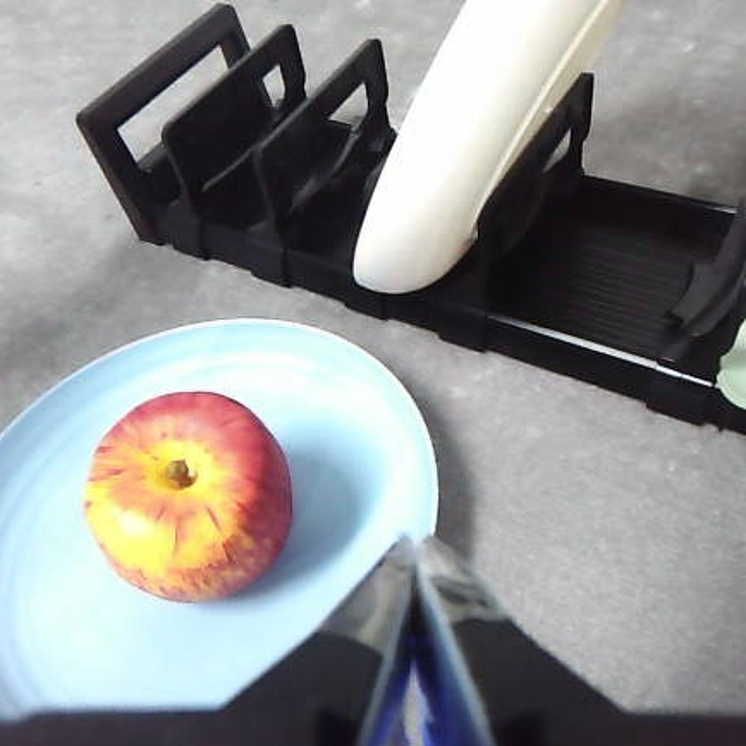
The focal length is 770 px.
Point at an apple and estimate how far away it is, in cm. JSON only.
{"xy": [189, 482], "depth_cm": 26.0}
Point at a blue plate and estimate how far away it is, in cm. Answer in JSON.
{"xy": [33, 626], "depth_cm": 29.9}
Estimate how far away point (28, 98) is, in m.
0.565
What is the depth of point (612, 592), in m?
0.281
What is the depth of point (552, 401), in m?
0.336
